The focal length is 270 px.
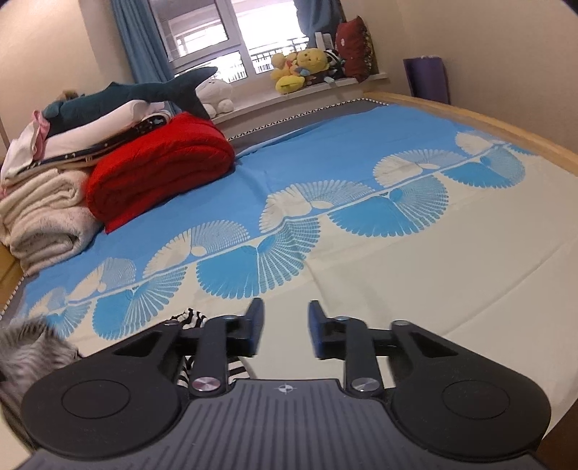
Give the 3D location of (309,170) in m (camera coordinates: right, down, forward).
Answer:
(0.064, -0.206, 0.743)

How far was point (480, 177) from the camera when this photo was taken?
1.595 ft

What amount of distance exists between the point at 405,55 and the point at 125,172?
1.463 meters

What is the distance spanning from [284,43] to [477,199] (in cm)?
206.0

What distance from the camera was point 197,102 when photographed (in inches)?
36.55

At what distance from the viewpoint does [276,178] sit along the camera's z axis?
760 mm

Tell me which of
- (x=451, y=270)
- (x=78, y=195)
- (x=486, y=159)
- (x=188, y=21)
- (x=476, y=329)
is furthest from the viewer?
(x=188, y=21)

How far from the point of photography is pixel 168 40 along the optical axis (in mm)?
1551

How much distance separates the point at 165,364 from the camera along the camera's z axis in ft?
0.218

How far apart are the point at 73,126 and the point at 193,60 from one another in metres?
1.310

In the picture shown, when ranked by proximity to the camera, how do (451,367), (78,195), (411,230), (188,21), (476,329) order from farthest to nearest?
(188,21) > (78,195) > (411,230) > (476,329) > (451,367)

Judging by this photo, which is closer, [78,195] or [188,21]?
[78,195]

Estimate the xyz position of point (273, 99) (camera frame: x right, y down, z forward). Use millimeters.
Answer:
(-67, -733, 1249)

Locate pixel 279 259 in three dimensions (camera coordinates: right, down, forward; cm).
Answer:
(-1.2, 2.9, 47.7)

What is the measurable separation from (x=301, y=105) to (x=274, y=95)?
16.1 cm

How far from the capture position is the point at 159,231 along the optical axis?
2.380 ft

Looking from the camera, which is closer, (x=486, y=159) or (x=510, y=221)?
(x=510, y=221)

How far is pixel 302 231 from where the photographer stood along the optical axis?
0.522 meters

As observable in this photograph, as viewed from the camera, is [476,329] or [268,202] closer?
[476,329]

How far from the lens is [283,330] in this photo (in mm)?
352

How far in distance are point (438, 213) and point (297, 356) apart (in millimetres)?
354

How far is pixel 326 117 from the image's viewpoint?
1.147 meters

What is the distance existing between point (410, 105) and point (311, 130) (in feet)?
1.530
